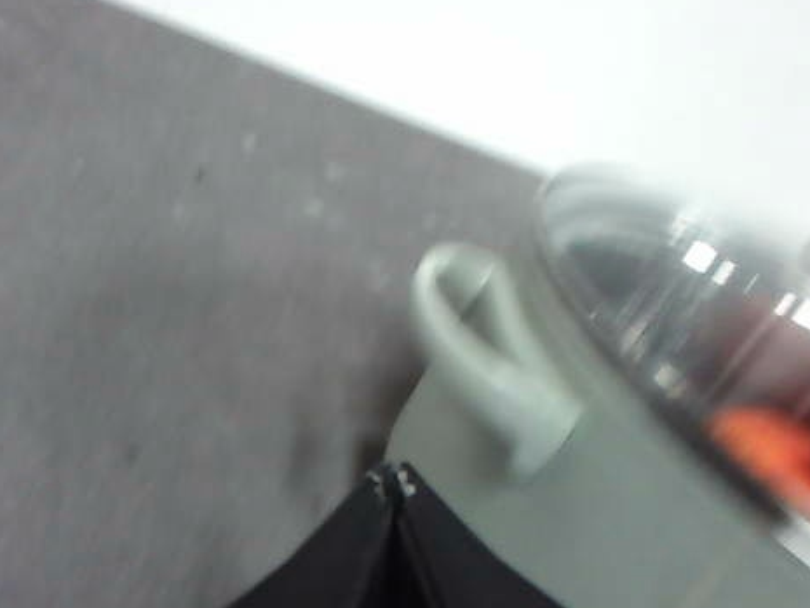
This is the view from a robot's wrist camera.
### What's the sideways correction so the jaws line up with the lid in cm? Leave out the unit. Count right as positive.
15.3

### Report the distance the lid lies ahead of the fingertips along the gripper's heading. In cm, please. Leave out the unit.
16.7

